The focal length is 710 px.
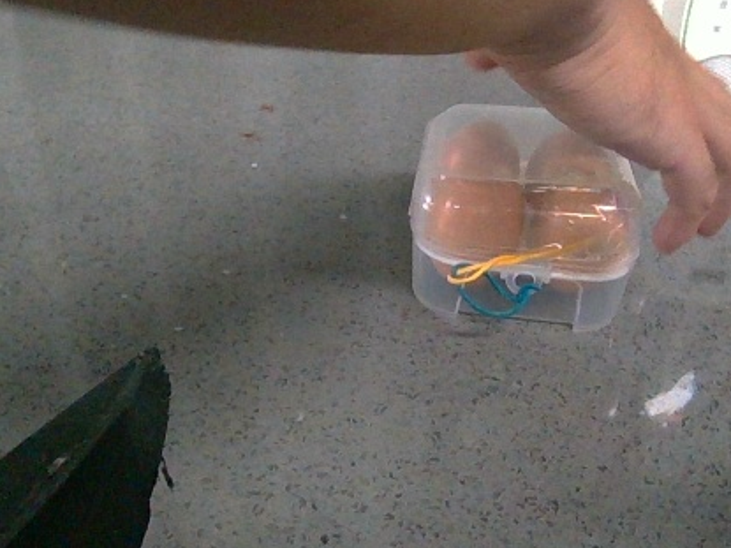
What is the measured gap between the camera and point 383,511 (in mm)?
241

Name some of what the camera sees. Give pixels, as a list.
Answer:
- clear plastic box (527, 217)

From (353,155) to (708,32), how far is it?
0.257 meters

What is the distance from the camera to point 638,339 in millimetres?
312

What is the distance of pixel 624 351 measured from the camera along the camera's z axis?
30.5 centimetres

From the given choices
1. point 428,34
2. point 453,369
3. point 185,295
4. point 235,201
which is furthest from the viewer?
point 235,201

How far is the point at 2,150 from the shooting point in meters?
0.439

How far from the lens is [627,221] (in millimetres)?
296

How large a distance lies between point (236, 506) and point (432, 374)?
0.094 meters

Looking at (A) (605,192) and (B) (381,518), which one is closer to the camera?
(B) (381,518)

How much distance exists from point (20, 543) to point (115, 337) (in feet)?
0.816

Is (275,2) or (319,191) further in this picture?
(319,191)

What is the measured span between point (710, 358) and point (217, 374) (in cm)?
21.1

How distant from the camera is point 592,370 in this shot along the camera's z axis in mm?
295

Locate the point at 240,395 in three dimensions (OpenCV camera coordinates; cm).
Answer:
(-4.9, 4.7, 28.1)

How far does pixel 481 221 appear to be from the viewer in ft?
0.958

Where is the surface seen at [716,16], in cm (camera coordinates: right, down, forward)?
(23.5, -17.2, 45.0)

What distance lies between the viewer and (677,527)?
0.237 metres
